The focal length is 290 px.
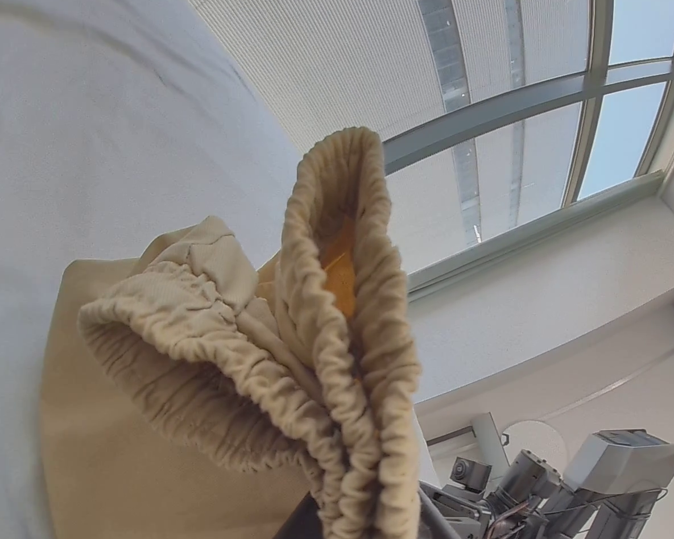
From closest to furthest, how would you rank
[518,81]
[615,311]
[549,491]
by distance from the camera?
1. [549,491]
2. [518,81]
3. [615,311]

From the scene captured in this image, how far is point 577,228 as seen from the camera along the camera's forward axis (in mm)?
1836

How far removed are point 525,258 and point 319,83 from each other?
5.782 feet

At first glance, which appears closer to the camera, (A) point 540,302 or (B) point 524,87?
(B) point 524,87

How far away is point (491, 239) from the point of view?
191.9 cm

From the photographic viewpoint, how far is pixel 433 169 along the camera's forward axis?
1.499 m

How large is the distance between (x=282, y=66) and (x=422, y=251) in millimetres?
1393

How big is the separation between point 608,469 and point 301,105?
1.419 meters

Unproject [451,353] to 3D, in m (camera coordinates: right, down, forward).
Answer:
(0.793, 0.572, 1.890)

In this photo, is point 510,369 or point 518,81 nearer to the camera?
point 518,81

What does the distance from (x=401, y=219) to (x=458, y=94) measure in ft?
2.445

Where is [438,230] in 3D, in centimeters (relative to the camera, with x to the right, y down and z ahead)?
(65.7, -26.6, 186.9)

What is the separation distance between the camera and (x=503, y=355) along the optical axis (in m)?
1.756

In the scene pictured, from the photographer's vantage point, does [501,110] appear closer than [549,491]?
No

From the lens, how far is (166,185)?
1.041 ft

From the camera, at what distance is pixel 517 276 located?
1895 mm

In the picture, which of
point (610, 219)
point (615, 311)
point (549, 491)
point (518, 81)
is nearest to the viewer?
point (549, 491)

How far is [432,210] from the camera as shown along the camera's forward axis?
1725mm

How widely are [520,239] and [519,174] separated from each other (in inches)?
17.73

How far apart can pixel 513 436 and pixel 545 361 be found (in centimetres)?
67.9

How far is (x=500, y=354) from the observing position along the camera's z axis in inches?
69.58

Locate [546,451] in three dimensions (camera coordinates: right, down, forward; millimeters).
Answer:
(1708, 1419, 1741)

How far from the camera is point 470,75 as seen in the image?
3.909 feet
